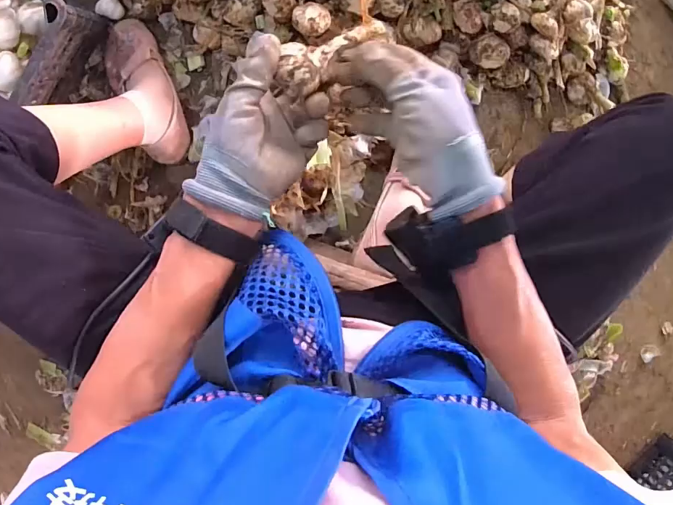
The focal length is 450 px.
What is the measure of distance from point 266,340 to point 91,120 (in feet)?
1.06

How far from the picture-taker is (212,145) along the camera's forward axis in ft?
0.99

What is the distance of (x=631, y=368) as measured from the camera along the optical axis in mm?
730

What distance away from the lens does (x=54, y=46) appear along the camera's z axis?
42.8 centimetres

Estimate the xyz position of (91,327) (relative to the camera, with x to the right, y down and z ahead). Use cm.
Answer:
(-19.3, 6.3, 31.6)

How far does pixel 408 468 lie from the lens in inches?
6.59

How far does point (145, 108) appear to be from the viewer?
0.54 metres

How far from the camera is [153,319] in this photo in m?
0.30

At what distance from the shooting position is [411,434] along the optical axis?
191 millimetres

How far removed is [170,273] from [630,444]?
97.0cm

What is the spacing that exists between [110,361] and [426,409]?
22.3 cm

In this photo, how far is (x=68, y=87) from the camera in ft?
1.91

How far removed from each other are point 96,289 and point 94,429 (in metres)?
0.11

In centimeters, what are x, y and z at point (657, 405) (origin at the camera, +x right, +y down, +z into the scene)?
(69.5, 34.2, 74.7)

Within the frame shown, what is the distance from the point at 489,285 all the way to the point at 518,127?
1.486 feet

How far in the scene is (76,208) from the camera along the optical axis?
0.31 meters

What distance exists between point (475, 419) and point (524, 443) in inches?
1.21

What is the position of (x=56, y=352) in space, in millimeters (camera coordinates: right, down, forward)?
(-226, 86, 311)
